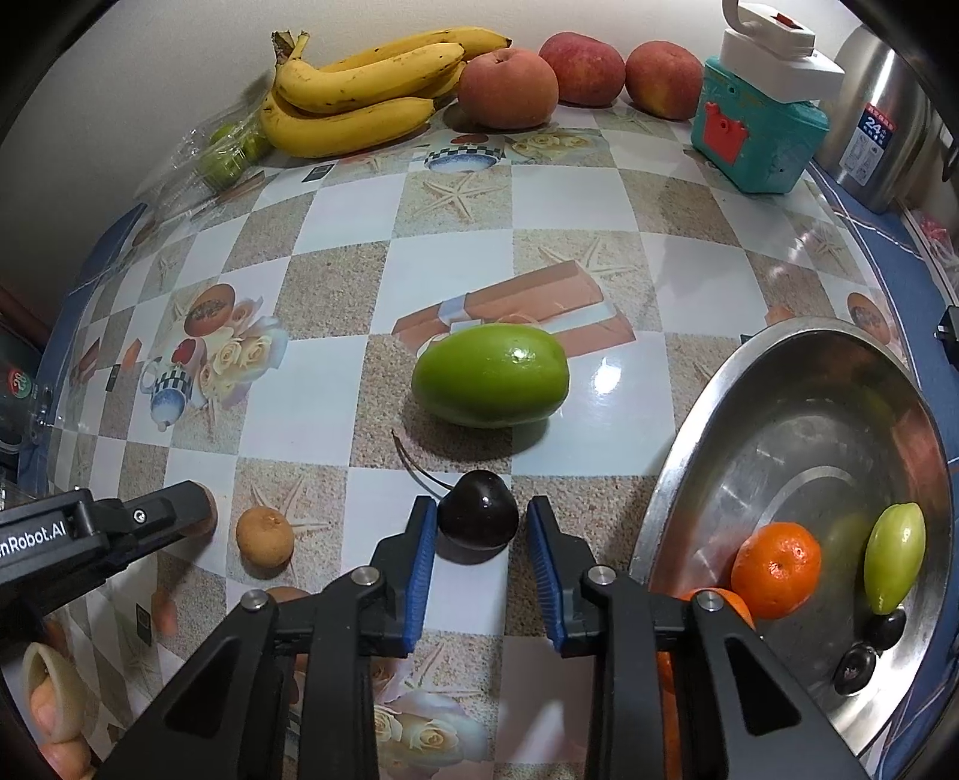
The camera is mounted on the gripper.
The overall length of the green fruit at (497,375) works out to 5.4 cm.
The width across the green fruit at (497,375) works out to 3.5 cm.
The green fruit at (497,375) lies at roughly 11.5 cm from the camera.
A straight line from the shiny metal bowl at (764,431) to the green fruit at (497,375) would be 11.9 cm long.
